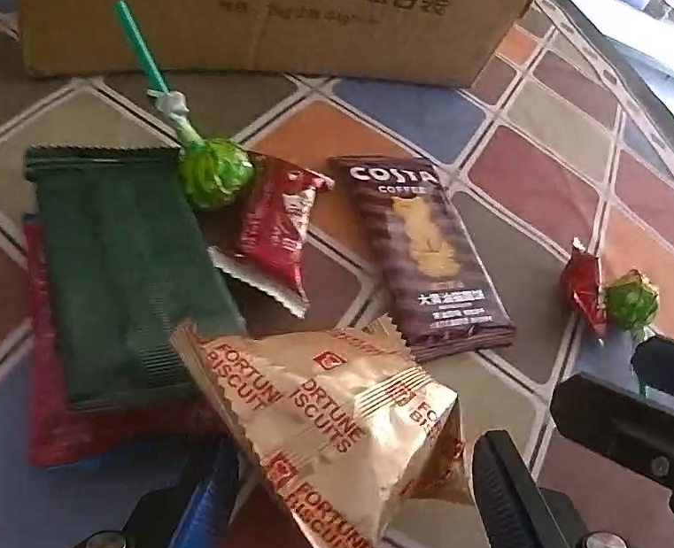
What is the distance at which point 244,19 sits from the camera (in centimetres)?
20.8

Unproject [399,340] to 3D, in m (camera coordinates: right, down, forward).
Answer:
(0.017, 0.018, 0.144)

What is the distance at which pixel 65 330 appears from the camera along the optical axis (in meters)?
0.12

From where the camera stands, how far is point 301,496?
0.324 ft

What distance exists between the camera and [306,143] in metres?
0.22

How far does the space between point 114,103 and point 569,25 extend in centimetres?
41.8

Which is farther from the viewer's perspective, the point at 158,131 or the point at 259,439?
the point at 158,131

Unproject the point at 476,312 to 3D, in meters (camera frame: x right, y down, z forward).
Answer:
(0.048, 0.013, 0.183)

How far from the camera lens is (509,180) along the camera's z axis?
0.824 ft

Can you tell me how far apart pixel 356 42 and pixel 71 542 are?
225mm

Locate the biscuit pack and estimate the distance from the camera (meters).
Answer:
(334, 418), 0.110 meters

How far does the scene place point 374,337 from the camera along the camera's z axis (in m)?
0.14

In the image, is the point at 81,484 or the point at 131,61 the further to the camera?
the point at 131,61

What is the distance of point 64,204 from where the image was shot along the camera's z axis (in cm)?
13.8

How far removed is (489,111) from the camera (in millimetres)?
284

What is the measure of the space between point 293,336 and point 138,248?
0.162ft

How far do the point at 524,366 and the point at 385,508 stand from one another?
10.4cm

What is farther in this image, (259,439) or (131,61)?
(131,61)
